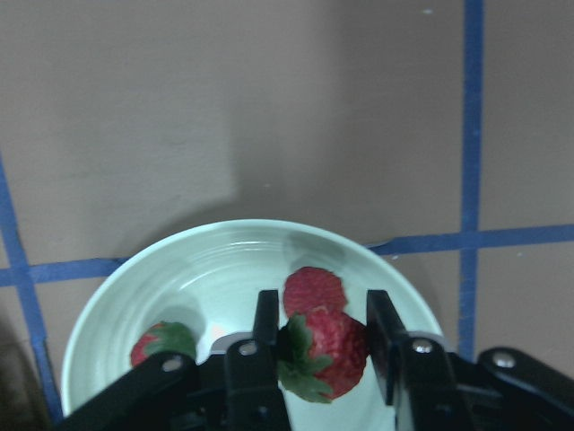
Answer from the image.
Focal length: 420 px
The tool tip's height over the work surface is 6.5 centimeters.
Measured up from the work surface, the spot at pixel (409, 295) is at 2.1 centimeters.
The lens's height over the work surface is 21.0 centimeters.
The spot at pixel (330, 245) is 1.8 centimeters above the work surface.
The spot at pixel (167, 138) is 0.0 centimeters above the work surface.
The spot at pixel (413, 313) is 1.8 centimeters above the work surface.
